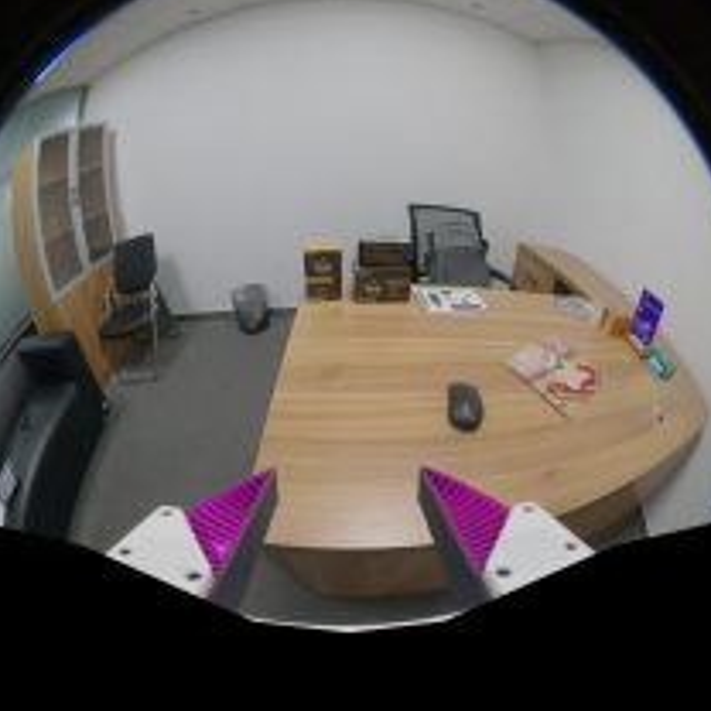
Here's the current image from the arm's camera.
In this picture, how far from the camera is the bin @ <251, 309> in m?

1.949 metres.

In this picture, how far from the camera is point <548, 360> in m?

0.606 metres.

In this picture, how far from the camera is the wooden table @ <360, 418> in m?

0.483 metres.

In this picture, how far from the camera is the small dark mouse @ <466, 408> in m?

0.458 metres.

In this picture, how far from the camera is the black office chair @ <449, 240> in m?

1.380 metres.

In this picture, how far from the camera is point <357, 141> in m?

1.457 metres.

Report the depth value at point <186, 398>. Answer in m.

1.529 metres.

